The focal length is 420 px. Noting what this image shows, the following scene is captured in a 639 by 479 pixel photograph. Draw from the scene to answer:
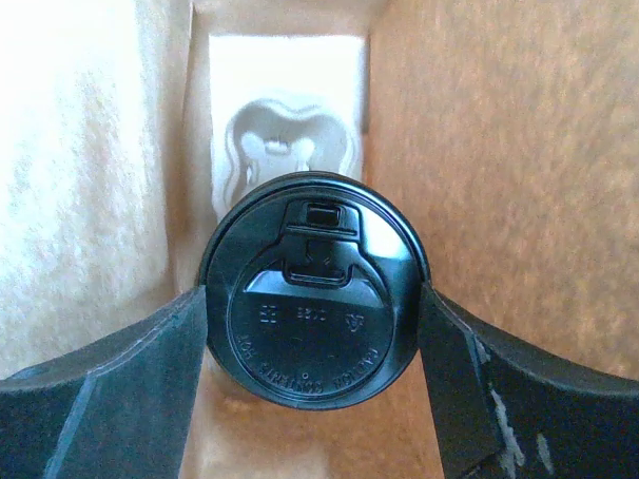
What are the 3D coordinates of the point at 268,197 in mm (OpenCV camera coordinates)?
(-17, -14, 138)

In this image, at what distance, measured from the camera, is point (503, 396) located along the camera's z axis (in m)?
0.077

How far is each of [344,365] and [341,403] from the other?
0.014 meters

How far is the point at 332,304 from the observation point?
140 millimetres

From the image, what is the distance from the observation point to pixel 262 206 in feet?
0.450

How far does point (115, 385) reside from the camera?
7.6 centimetres

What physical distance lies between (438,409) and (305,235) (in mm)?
66

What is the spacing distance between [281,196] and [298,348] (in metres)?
0.052

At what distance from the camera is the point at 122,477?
0.261ft

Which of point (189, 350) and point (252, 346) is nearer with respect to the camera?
point (189, 350)

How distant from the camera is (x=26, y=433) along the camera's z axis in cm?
5.4

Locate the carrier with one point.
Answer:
[287,145]

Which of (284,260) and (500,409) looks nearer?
(500,409)

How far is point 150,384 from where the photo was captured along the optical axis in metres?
0.091

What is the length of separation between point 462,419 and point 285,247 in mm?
73

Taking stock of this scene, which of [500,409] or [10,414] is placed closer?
[10,414]

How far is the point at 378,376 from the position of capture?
143mm

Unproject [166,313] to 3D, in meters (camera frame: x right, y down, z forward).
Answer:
(-0.043, 0.021, 0.114)
